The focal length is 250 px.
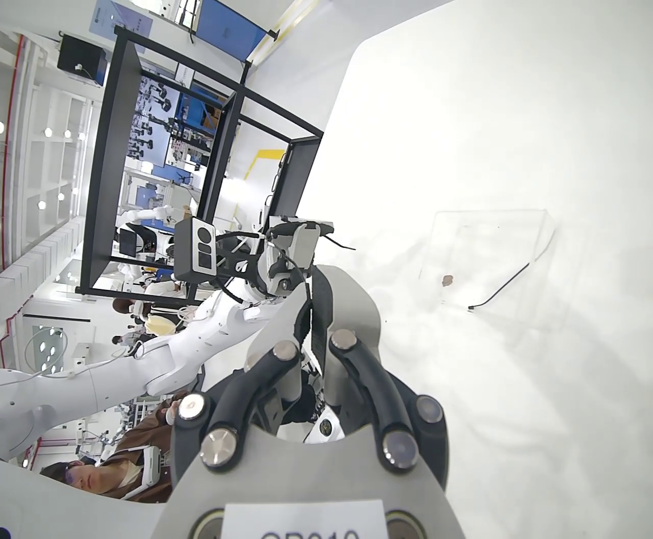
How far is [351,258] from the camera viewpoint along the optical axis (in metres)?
0.417

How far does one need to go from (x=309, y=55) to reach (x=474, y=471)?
2959 mm

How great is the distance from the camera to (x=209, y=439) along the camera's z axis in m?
0.056

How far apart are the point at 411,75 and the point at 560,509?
0.536 metres

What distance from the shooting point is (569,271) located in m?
0.189

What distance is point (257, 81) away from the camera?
3.625 metres

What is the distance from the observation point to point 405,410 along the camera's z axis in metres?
0.066

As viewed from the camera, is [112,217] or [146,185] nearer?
[112,217]

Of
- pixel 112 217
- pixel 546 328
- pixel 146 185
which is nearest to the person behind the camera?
pixel 546 328

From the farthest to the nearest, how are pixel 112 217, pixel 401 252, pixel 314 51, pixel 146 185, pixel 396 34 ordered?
pixel 146 185
pixel 314 51
pixel 112 217
pixel 396 34
pixel 401 252

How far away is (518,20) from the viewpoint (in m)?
0.245

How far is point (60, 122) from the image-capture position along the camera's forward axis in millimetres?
3431

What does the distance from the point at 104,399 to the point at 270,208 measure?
90.2 centimetres

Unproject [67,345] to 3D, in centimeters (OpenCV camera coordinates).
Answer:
(-416.3, 129.5, 375.4)

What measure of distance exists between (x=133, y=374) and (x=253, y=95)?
82.2 cm

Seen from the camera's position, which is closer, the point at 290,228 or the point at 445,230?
the point at 290,228

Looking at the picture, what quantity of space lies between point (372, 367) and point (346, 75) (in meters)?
0.659

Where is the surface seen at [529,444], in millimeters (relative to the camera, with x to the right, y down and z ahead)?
(173, 148, 189)

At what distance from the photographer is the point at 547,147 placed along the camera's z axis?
21.3 cm

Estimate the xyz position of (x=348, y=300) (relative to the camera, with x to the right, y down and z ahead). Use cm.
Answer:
(1.0, 1.4, 9.7)

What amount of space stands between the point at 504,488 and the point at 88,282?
111.8 cm

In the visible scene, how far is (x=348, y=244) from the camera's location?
1.402 ft

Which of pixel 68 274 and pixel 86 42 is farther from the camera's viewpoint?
pixel 68 274
